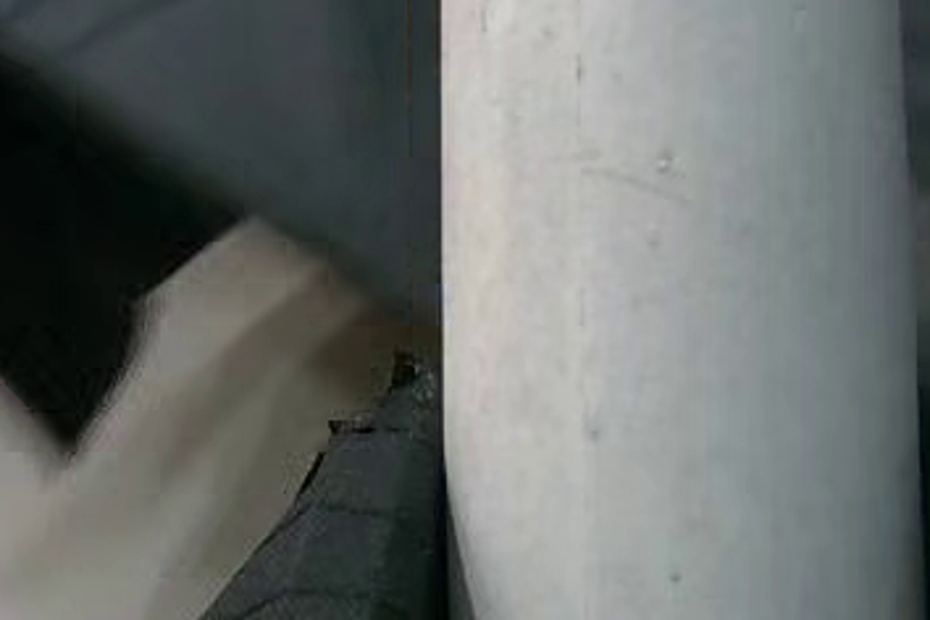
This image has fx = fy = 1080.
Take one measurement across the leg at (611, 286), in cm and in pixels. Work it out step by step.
Actual size ≈ 3.5 cm
Endpoints: (443, 293), (911, 275)
Apparent size = sqrt((911 - 443)^2 + (293 - 275)^2) = 468 px
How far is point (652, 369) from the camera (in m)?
0.072
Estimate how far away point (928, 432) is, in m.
0.085
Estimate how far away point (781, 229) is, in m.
0.074
